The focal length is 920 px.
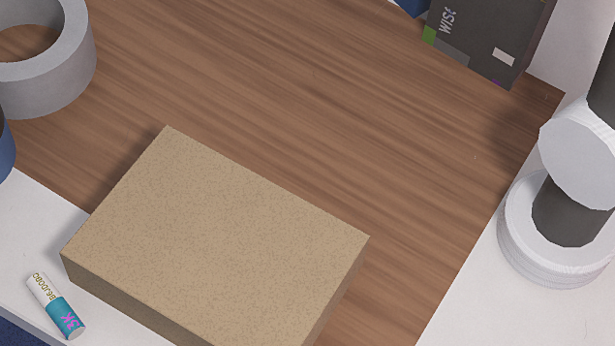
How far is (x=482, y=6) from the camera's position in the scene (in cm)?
69.2

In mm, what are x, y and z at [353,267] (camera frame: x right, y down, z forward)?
(30, 63, 615)

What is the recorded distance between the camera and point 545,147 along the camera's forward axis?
1.844 ft

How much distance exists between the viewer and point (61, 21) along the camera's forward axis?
729 millimetres

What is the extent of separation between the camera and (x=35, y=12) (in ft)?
2.414

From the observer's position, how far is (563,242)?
0.630 m

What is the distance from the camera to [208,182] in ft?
2.069

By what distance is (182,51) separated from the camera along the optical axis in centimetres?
74.4

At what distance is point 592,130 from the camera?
51.9 centimetres

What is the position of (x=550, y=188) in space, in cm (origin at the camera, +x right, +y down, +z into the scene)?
(16.1, 1.0, 60.6)

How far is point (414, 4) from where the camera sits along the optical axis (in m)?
0.765

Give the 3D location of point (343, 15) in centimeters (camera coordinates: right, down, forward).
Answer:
(3.0, -13.3, 77.5)
